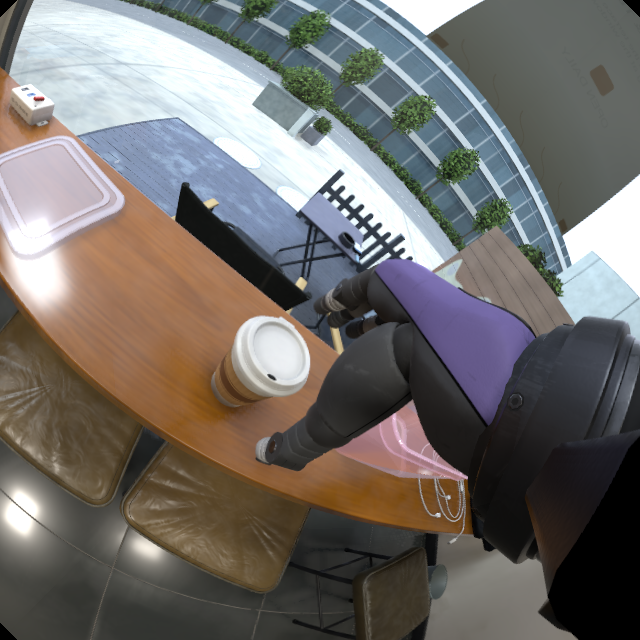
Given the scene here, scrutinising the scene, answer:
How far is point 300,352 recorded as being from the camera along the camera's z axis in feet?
0.94

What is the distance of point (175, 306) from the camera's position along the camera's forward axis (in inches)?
13.12

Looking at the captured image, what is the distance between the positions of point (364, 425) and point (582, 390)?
0.238 ft

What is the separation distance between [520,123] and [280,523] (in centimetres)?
95.2

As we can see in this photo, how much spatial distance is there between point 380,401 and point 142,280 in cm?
36.2

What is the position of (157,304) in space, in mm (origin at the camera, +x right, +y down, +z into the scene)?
(-221, -21, 314)

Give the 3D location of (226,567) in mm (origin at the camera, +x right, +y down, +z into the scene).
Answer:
(-205, 543, 376)

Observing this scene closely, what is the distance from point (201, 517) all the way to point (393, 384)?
594 millimetres

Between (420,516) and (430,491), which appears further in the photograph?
(430,491)

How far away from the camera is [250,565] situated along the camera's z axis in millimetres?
407

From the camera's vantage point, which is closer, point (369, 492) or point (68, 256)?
point (68, 256)

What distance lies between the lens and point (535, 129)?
0.799ft

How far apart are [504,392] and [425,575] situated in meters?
1.28

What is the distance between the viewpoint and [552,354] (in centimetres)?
4.0

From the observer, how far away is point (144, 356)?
27.0 cm

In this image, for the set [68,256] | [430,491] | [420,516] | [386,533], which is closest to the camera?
[68,256]

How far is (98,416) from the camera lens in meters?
0.38

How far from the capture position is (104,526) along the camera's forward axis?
47.2 centimetres

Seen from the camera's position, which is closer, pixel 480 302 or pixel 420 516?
pixel 480 302

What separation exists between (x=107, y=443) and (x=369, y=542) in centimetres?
143.5

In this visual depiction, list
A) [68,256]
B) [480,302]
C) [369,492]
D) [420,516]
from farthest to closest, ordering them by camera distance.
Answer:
[420,516] > [369,492] > [68,256] > [480,302]

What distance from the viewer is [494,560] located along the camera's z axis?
904 millimetres

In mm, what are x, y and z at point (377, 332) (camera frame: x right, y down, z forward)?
(19, 4, 87)
